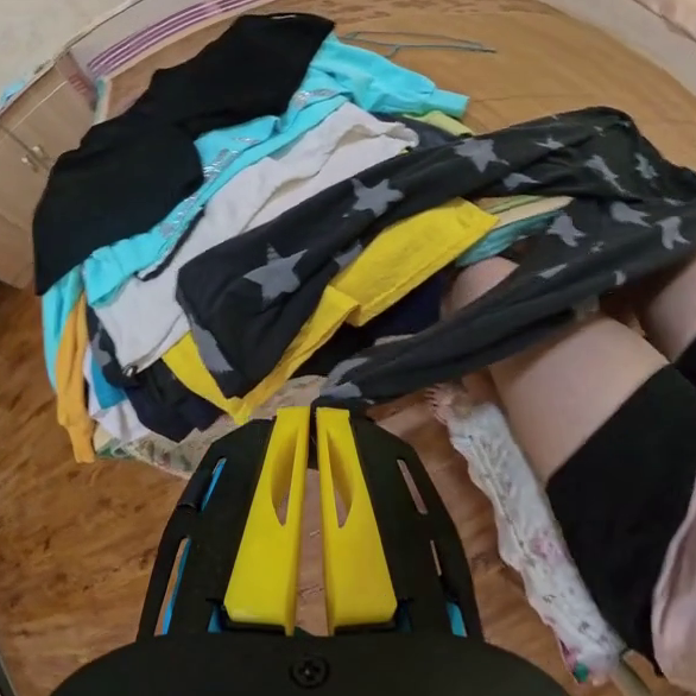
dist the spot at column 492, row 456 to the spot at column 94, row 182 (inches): 28.4
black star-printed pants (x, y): column 510, row 168
